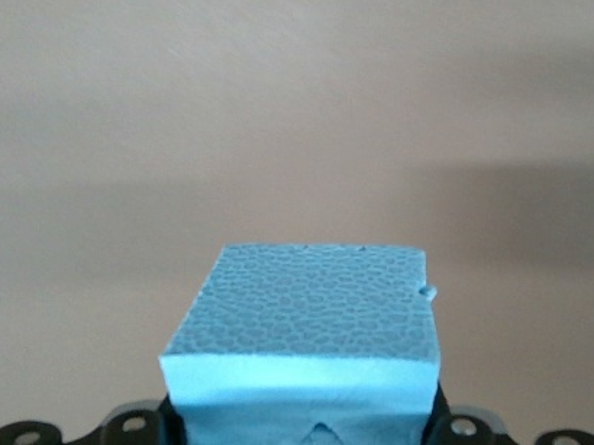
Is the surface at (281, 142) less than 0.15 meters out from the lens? No.
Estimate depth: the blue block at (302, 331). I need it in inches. Roughly 5.0 inches.
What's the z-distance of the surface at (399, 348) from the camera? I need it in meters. Roughly 0.120 meters.
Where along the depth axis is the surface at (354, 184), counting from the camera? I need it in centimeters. Roughly 36.5 centimeters.
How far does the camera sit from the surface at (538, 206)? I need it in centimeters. Roughly 34.2 centimeters.
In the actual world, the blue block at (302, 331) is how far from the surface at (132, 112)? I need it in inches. Roughly 11.7 inches.
